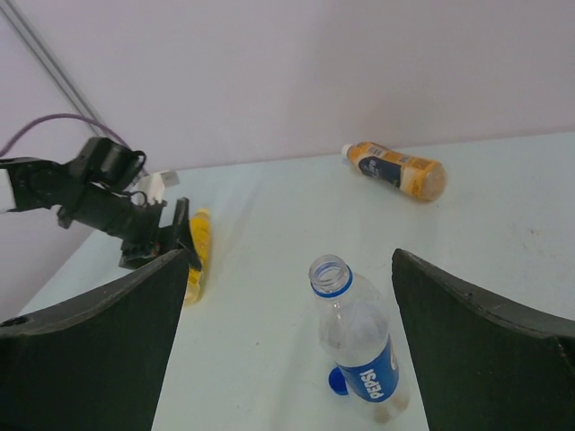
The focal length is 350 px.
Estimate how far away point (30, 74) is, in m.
0.801
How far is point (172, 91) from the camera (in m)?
0.795
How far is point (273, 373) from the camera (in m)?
0.452
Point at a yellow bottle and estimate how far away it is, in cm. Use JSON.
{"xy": [200, 226], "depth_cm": 67.6}
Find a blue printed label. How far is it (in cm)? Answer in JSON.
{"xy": [372, 381], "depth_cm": 29.9}
